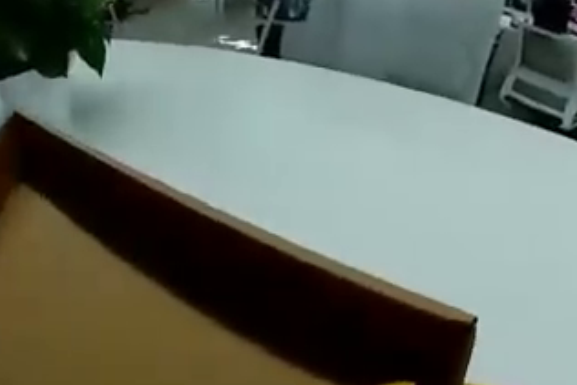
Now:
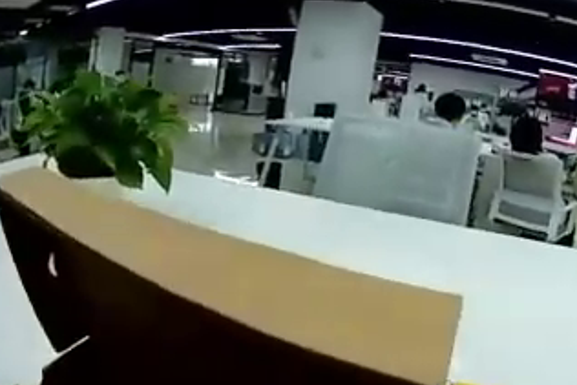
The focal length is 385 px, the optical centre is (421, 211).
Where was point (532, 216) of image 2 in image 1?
[547, 98]
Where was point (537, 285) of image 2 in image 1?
[560, 199]
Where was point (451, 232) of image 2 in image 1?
[461, 115]
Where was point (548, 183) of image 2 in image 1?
[569, 67]
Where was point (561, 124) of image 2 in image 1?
out of view
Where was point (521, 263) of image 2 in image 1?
[541, 164]
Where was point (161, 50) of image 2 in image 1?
out of view
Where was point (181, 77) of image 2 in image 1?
out of view
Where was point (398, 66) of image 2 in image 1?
out of view
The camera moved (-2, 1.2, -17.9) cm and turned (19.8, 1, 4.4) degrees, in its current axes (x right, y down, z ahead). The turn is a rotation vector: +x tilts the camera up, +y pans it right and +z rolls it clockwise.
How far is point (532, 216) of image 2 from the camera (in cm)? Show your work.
In image 1: (547, 98)
Lens distortion: too large to triangulate
Depth ~ 240.4 cm
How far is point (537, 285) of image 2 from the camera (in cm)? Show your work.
In image 1: (560, 199)
Lens distortion: too large to triangulate
Depth ~ 71.0 cm
